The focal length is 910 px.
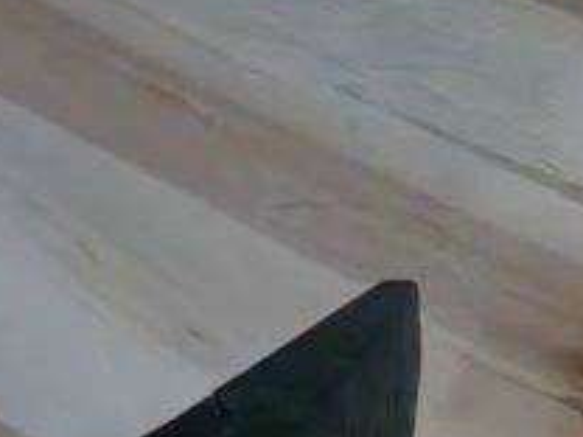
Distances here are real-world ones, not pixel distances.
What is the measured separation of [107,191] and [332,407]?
0.21m

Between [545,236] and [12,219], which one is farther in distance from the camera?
[12,219]

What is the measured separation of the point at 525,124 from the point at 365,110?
4.4 cm

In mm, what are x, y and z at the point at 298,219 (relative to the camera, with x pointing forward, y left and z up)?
(253, -3, 0)

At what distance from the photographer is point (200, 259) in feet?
0.86

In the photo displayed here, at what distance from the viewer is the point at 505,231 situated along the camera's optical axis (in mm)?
231

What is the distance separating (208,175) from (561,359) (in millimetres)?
109

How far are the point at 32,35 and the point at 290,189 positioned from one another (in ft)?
0.30

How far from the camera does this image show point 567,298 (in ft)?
0.73

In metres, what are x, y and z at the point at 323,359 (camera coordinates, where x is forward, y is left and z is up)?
(0.085, -0.003, -0.013)

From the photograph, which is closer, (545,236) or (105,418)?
(545,236)

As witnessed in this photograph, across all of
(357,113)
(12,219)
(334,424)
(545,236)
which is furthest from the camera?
(12,219)

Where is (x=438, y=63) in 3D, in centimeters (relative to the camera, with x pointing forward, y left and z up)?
(24.0, -3.9, 4.1)

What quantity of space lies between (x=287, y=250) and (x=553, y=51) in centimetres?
8.9

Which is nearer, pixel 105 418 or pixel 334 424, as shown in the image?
pixel 334 424

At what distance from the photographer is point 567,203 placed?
0.737 feet

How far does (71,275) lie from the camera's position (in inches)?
10.96

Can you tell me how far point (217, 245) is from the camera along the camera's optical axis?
26.2 cm

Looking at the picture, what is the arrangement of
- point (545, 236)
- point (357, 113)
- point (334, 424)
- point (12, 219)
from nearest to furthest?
point (334, 424) < point (545, 236) < point (357, 113) < point (12, 219)

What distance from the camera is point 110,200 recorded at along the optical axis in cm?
27.5

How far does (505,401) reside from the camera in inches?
8.98

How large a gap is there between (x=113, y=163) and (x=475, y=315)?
0.366 ft

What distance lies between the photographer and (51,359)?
0.28 meters
